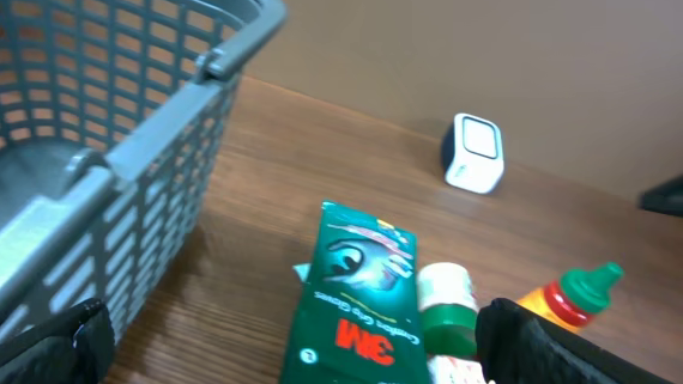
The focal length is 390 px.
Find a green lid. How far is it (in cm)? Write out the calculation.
Position in the image: (585, 286)
Endpoints: (591, 272), (599, 313)
Apparent span = √((599 − 591)² + (313 − 272)²) = 42 px
Real span ≈ 3.6 cm
Depth = focal length × real span / apparent span = 390 × 3.6 / 42 = 33.4 cm
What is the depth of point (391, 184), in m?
0.64
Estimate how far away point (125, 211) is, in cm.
18.8
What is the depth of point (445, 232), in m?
0.59
